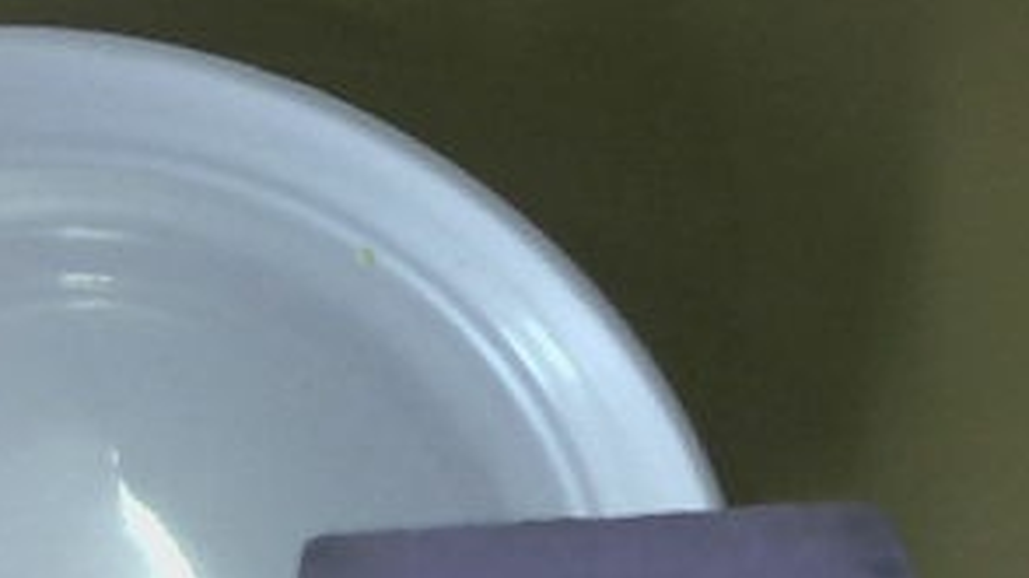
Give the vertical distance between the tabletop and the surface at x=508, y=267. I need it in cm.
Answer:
1.7 cm.
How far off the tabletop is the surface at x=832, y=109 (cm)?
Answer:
0.0 cm.
